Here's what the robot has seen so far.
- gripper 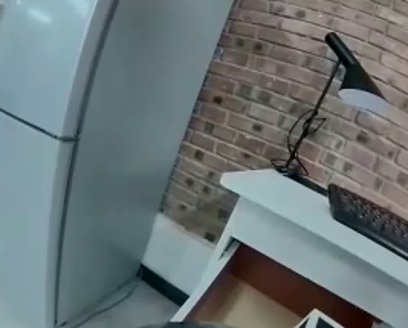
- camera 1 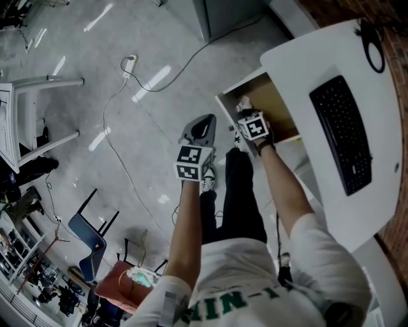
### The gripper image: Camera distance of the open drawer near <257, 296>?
I'd say 42.3 cm.

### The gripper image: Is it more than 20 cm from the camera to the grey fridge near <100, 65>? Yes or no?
Yes.

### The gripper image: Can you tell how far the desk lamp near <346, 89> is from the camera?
About 62.2 cm.

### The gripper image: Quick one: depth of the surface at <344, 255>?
It's 27.6 cm away.

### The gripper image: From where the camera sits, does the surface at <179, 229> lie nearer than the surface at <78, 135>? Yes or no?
No.

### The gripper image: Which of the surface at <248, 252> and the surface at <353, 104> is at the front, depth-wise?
The closer one is the surface at <248, 252>.

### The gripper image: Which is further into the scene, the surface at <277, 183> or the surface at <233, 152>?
The surface at <233, 152> is more distant.

